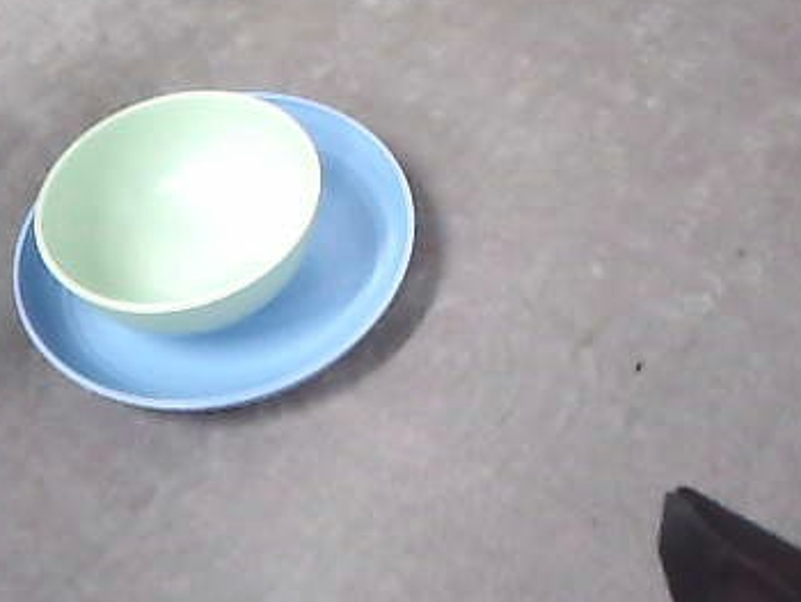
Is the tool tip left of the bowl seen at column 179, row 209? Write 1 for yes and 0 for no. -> 0
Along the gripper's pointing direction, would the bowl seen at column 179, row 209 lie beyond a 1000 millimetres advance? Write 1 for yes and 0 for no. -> 0
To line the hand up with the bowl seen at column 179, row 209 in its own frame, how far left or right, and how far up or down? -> 53 millimetres left, then 90 millimetres down
